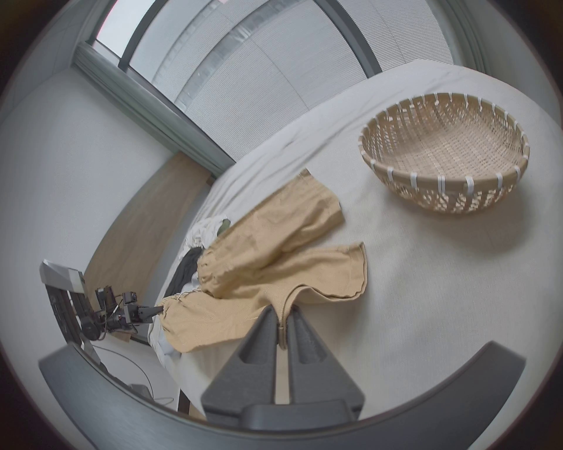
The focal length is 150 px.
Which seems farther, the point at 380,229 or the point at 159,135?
the point at 159,135

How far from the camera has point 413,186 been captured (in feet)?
0.411

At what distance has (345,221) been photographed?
0.249 m

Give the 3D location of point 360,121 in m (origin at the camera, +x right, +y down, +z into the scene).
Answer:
(0.251, -0.328, 0.387)

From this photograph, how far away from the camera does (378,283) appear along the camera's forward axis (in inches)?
6.45

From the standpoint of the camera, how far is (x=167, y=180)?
3.370ft

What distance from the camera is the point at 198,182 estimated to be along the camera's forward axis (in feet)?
4.079

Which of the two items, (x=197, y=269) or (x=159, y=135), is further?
(x=159, y=135)

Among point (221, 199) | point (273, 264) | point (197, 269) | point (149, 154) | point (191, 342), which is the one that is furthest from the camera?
point (149, 154)

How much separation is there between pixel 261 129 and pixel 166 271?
4.217ft

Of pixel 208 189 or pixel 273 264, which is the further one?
pixel 208 189

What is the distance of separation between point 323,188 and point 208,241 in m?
0.481

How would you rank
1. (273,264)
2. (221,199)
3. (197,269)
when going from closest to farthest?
(273,264) → (197,269) → (221,199)

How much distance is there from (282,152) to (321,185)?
15.41 inches

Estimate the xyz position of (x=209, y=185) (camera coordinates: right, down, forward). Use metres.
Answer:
(-0.719, -0.403, 1.405)

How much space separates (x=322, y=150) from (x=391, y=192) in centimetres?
28.2

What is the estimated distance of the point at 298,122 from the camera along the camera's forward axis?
2.708 ft

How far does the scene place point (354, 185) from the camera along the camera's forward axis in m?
0.277

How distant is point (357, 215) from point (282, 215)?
17.3 centimetres

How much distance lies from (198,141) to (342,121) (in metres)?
1.179

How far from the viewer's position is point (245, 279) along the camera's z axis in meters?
0.293

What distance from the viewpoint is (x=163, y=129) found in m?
0.955

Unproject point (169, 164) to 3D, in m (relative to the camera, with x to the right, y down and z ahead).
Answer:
(-0.960, -0.526, 1.072)
